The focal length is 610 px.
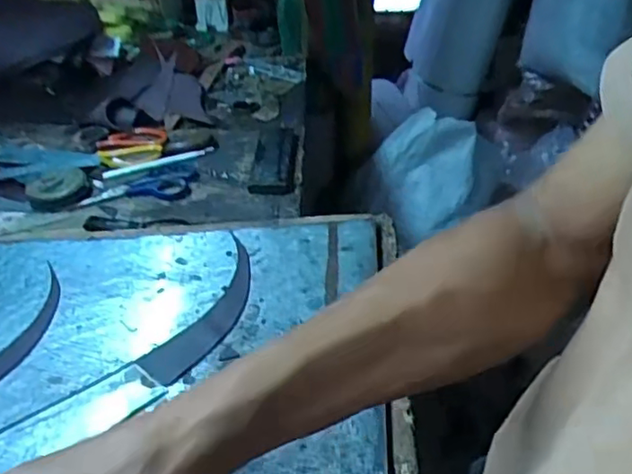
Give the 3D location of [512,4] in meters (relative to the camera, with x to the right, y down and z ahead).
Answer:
(0.747, -0.887, 2.325)

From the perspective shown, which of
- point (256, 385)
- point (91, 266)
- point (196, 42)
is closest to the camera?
point (256, 385)

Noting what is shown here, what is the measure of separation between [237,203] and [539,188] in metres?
0.505

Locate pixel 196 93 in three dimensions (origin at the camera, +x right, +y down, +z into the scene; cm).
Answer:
(-20.2, -24.1, 103.1)

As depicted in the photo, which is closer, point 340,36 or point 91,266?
point 91,266

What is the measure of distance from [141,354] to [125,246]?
6.21 inches

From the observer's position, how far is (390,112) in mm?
2316

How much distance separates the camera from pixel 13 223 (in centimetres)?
77.8

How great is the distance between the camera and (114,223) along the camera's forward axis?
76.0 centimetres

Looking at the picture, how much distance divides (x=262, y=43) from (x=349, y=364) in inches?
38.75

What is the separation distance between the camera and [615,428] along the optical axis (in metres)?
0.246

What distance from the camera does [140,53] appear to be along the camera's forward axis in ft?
3.646

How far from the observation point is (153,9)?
1.240 metres

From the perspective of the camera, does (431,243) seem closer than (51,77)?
Yes

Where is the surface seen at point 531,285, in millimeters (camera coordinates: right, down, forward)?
(119, 27, 338)

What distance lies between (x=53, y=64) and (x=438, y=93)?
67.02 inches

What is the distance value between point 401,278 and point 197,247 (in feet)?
1.290

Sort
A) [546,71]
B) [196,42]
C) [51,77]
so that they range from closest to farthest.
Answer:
[51,77], [196,42], [546,71]

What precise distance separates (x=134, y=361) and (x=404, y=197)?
89.2cm

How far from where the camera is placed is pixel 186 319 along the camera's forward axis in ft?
2.009

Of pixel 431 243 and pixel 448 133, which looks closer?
pixel 431 243

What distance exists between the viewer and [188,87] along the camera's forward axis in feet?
3.421

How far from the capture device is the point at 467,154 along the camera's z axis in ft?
4.347
